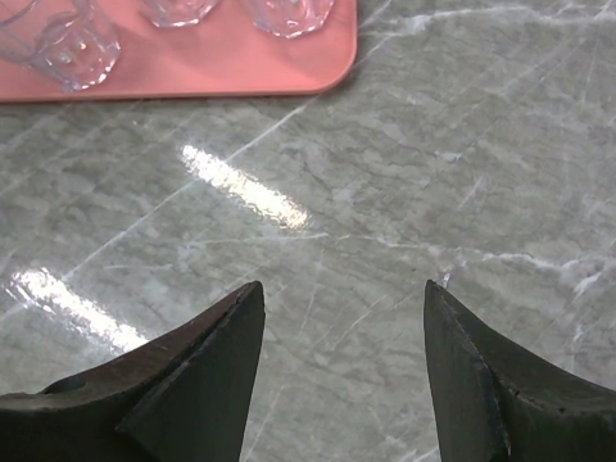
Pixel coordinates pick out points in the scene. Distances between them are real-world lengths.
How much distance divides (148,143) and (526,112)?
0.871 ft

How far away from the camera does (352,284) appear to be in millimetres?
330

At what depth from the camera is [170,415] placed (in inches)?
3.19

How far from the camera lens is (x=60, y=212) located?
0.364 meters

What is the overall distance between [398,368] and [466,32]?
0.240 metres

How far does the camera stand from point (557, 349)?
30.6 cm

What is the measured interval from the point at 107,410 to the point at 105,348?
11.95 inches

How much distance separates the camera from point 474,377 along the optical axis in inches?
3.10

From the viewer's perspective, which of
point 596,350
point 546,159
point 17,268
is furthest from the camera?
point 17,268

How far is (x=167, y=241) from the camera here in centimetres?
35.1

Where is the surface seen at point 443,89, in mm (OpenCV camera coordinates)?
(95, -100, 347)

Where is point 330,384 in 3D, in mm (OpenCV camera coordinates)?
(15, 97, 320)

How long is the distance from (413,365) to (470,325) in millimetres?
223

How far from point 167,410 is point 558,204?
31.1cm

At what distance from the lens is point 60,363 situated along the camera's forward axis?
344 millimetres

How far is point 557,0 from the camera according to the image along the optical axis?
1.148 feet

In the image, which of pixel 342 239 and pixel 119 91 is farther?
pixel 119 91

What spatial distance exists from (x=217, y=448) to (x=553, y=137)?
0.313 metres

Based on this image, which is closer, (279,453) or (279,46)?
(279,453)

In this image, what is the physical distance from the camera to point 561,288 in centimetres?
31.2

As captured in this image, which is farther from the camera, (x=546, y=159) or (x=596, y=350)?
(x=546, y=159)

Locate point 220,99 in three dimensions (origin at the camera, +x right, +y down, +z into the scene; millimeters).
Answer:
(-61, -93, 366)

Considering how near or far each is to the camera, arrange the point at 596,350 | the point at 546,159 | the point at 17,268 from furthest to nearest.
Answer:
the point at 17,268 → the point at 546,159 → the point at 596,350
